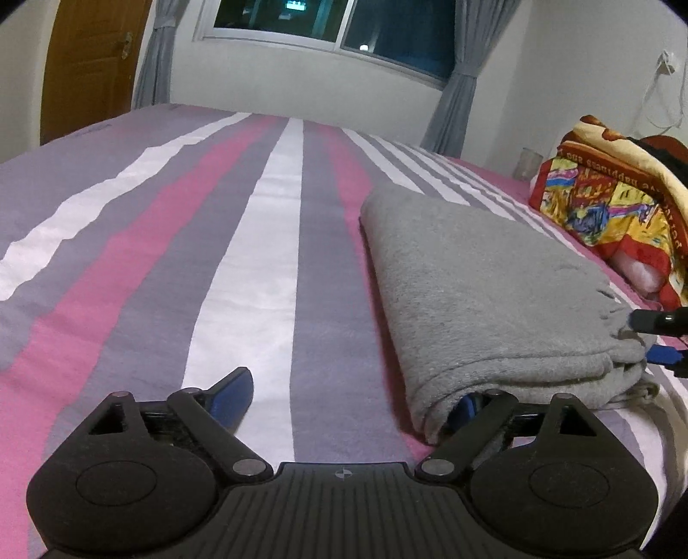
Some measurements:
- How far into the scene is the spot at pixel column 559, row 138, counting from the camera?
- 1.282 m
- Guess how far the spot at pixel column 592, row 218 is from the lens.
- 0.647 m
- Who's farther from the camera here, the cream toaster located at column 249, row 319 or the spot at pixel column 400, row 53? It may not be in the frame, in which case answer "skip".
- skip
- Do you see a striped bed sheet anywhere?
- yep
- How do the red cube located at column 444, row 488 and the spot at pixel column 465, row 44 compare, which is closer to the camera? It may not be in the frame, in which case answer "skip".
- skip
